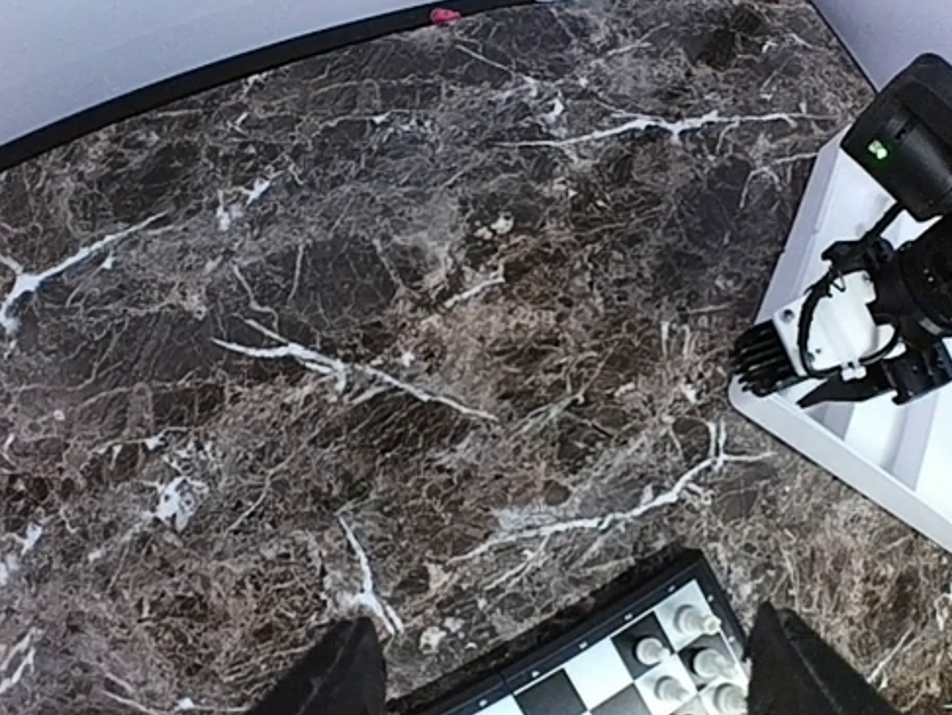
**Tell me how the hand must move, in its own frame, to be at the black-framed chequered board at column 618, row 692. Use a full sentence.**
Relative to the gripper's fingertips, the black-framed chequered board at column 618, row 692 is positioned 1.4 in right, 10.1 in down and 6.0 in forward.

